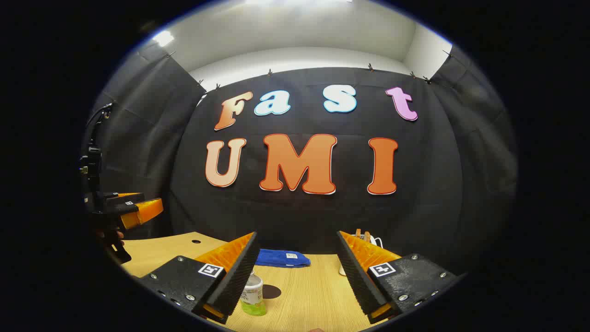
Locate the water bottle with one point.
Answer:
[252, 295]

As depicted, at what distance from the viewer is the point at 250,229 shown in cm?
61.4

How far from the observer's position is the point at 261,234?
60.5 cm
